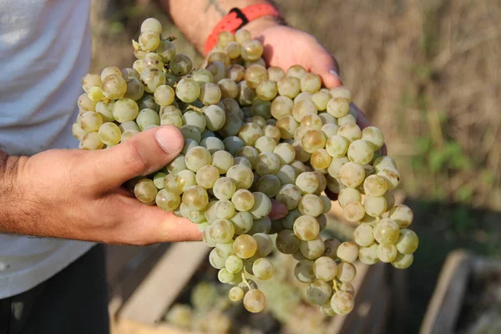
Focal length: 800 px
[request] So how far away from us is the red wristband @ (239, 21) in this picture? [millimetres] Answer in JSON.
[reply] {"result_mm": 690}
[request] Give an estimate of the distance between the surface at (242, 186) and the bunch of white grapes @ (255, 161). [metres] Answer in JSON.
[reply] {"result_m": 0.035}
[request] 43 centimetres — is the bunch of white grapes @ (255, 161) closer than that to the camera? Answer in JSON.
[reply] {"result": false}
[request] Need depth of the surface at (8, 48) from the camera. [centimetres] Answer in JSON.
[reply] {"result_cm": 57.9}
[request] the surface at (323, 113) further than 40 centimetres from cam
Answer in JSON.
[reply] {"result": true}
